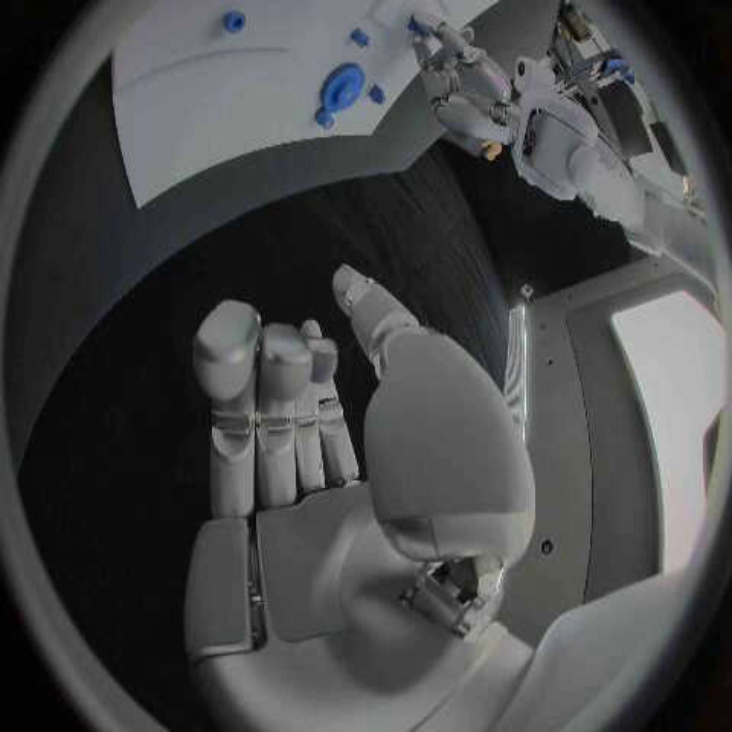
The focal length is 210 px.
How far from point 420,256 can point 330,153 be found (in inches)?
39.43

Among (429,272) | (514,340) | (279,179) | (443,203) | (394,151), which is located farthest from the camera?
(514,340)

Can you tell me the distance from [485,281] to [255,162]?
89.73 inches

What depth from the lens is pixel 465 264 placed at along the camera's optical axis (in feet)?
5.219

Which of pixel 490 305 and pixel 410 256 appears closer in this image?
pixel 410 256

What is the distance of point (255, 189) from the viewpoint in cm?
24.6

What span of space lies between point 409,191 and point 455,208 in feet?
2.679

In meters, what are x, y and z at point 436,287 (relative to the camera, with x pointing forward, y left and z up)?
(1.239, -0.498, 0.407)

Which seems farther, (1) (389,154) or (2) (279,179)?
(1) (389,154)

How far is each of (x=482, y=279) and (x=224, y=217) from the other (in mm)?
2205

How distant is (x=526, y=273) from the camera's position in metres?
2.065

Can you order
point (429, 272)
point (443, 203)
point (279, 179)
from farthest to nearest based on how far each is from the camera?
point (443, 203)
point (429, 272)
point (279, 179)

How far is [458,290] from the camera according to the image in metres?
1.421

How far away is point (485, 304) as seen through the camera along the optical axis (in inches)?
69.15

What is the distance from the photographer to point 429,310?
3.783ft

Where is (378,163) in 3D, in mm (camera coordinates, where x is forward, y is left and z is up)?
(457, -52, 442)

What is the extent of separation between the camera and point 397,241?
1.059 m

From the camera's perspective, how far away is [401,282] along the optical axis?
1.035m

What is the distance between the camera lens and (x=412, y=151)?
1.632ft

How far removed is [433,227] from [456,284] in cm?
38.3

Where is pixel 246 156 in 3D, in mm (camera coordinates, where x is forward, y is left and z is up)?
(177, 138, 205)

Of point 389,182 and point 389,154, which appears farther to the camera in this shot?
point 389,182

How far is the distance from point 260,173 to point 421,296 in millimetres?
1035
